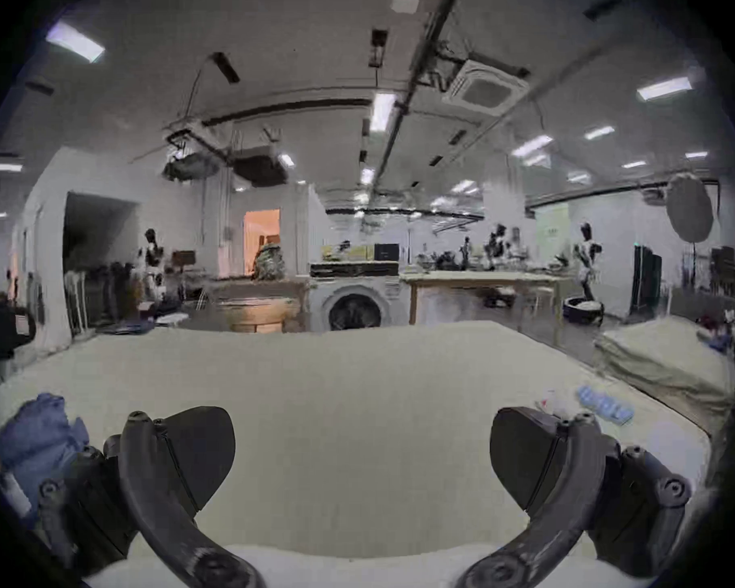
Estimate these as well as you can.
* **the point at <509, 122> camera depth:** 489 cm.
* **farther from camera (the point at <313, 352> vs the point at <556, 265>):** The point at <556, 265>.
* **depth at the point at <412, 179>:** 851 cm.
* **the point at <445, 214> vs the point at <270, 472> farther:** The point at <445, 214>.
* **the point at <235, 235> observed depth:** 589 cm.
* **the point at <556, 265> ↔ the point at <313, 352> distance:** 496 cm.
